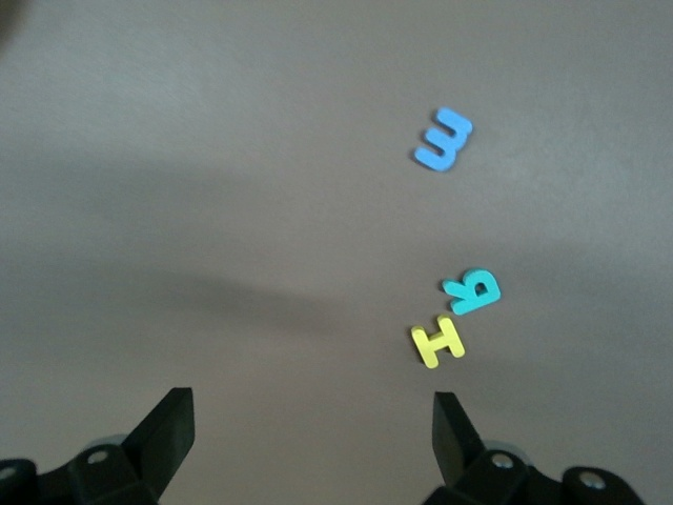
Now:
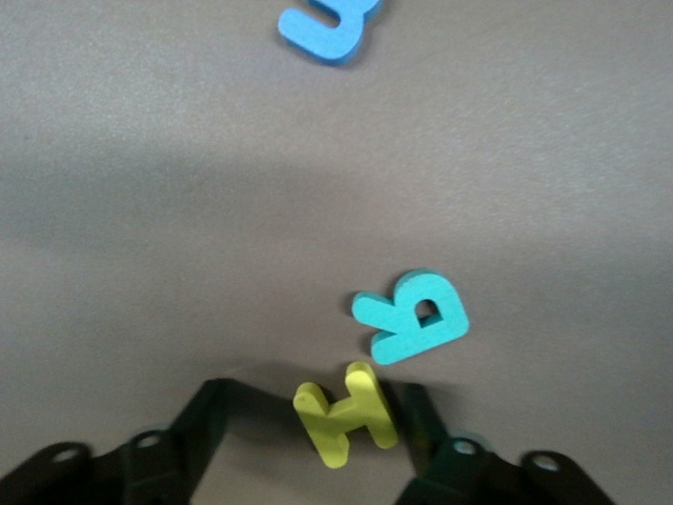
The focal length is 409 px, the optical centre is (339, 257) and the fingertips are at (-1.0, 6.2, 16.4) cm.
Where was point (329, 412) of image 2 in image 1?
[429, 340]
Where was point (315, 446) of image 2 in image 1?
[422, 356]
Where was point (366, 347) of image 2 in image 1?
[449, 307]
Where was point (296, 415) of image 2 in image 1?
[411, 341]
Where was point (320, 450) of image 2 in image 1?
[424, 358]
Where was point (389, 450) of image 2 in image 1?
[460, 358]
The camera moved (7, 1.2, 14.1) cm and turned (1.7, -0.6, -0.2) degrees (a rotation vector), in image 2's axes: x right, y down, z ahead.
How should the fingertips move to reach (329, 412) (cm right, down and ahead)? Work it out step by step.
Match in image 1: (429, 340)
Lens distortion: small
With the camera's turn undone = (429, 340) rotated by (-1.7, 0.6, 0.2) degrees = (434, 353)
Disparity in x = 434 - 329 = 105 px
Pixels from centre = 434 - 339 = 95 px
Depth = (focal length * move right - pixels from centre * move ahead) / disparity = (409 * 7 - 95 * 14.1) / 105 = (2863 - 1339.5) / 105 = 1523.5 / 105 = 14.5 cm
Right of the camera = (x - centre x) * depth / focal length = (329 - 339) * 14.5 / 409 = -0.4 cm
Down from the camera = (y - centre y) * depth / focal length = (412 - 257) * 14.5 / 409 = 5.5 cm
Offset = (right, down, depth) - fingertips = (-0.4, 5.5, 14.5) - (-1.0, 6.2, 16.4) = (0.6, -0.7, -1.9) cm
Between the fingers? yes
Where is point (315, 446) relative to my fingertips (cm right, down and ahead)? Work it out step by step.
Match in image 1: (422, 356)
Lens distortion: small
With the camera's turn undone = (422, 356) rotated by (-1.7, 0.6, 0.2) degrees = (427, 369)
Disparity in x = 427 - 315 = 112 px
Pixels from centre = 427 - 339 = 88 px
Depth = (focal length * move right - pixels from centre * move ahead) / disparity = (409 * 7 - 88 * 14.1) / 112 = (2863 - 1240.8) / 112 = 1622.2 / 112 = 14.5 cm
Right of the camera = (x - centre x) * depth / focal length = (315 - 339) * 14.5 / 409 = -0.9 cm
Down from the camera = (y - centre y) * depth / focal length = (446 - 257) * 14.5 / 409 = 6.7 cm
Offset = (right, down, depth) - fingertips = (-0.9, 6.7, 14.5) - (-1.0, 6.2, 16.4) = (0.1, 0.5, -1.9) cm
Between the fingers? yes
